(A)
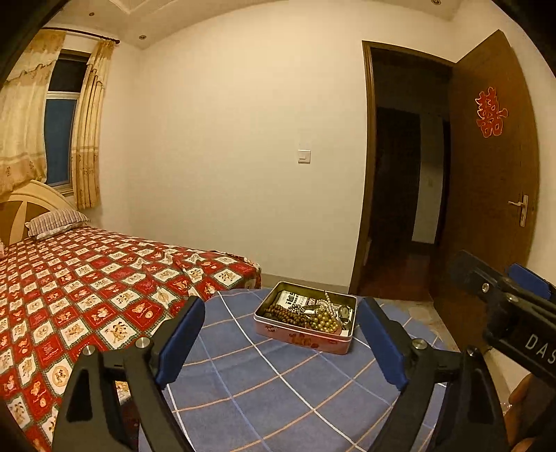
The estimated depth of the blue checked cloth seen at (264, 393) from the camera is 27.6 cm.
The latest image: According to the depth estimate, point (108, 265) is 65.0 cm from the camera.
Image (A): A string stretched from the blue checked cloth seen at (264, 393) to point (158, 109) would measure 238.9 cm.
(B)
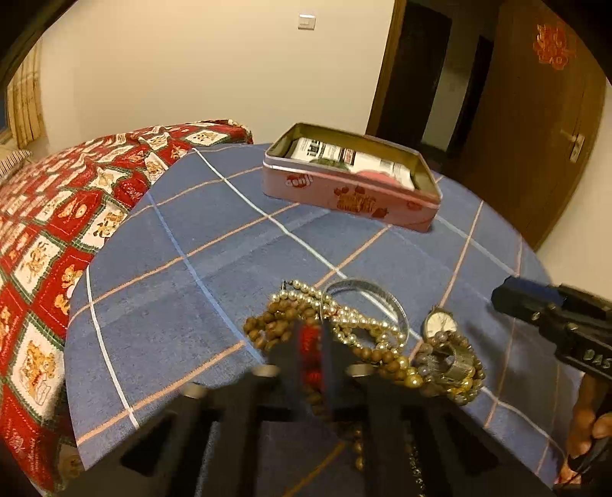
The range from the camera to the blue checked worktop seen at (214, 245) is 19.2 cm.
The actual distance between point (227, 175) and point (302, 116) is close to 119.9 cm.
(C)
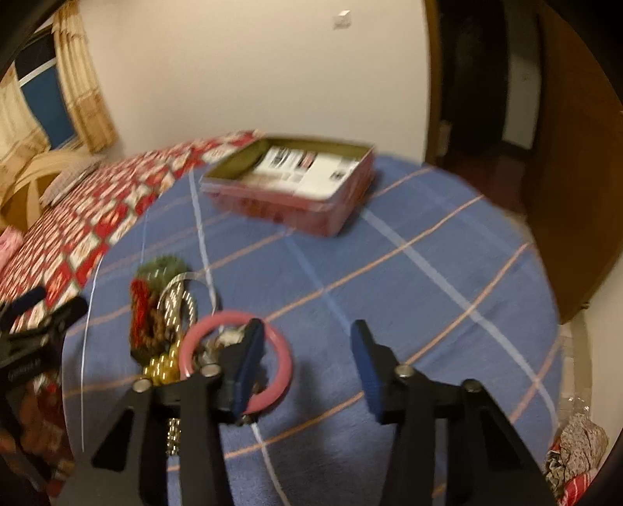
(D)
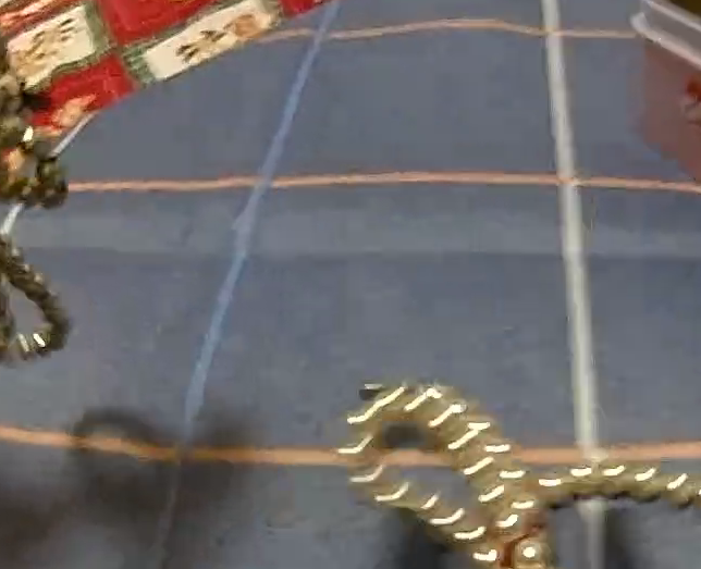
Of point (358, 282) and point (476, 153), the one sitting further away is point (476, 153).
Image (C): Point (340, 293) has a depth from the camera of 19.5 cm.
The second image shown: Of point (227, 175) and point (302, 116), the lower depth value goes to point (227, 175).
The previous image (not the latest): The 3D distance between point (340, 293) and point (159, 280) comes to 17.7 cm.
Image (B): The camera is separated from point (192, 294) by 15.6 cm.
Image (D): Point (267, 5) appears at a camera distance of 32.2 cm.
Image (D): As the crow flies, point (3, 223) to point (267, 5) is 17.7 cm.
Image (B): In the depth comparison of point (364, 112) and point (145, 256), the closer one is point (145, 256).
